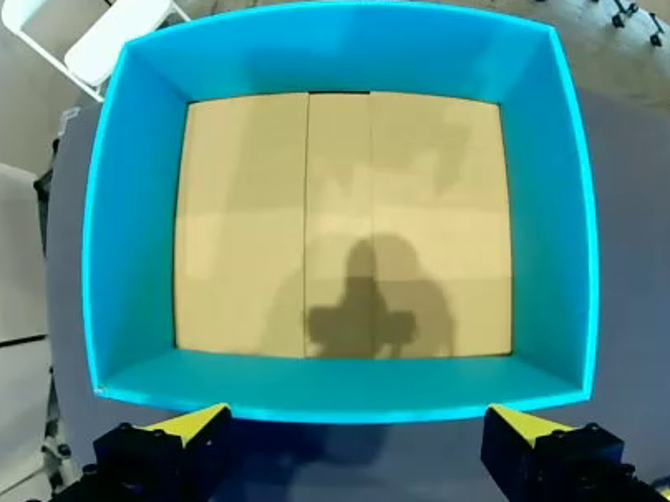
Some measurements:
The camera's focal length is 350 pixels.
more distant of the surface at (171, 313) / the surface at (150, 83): surface at (171, 313)
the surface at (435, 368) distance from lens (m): 0.285
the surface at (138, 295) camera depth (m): 0.283
